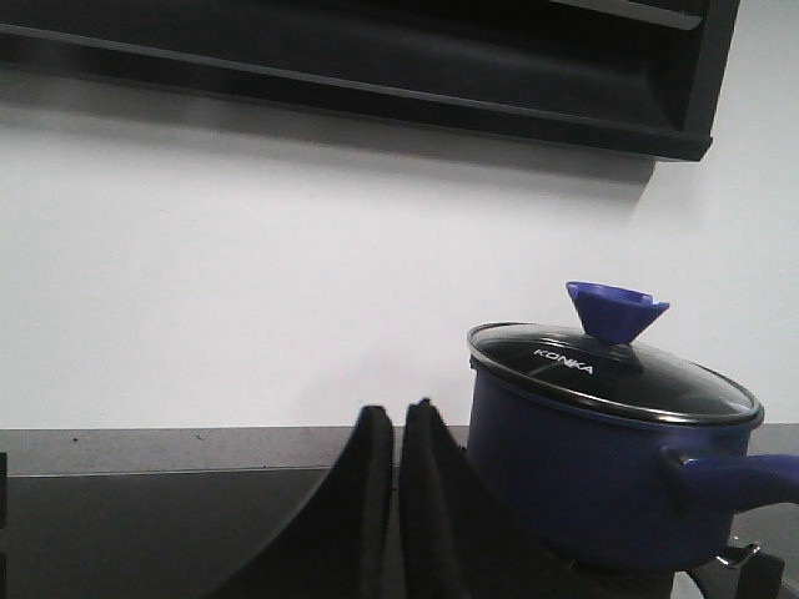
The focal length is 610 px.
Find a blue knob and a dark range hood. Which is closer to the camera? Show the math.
Blue knob: at (616, 310), depth ≈ 35.2 cm
Dark range hood: at (373, 63), depth ≈ 51.8 cm
Depths: 35.2 < 51.8
Closer: blue knob
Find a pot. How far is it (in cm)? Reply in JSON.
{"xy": [588, 467], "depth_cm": 31.1}
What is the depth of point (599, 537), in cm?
31.4
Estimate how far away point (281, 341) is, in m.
0.589
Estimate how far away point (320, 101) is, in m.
0.499
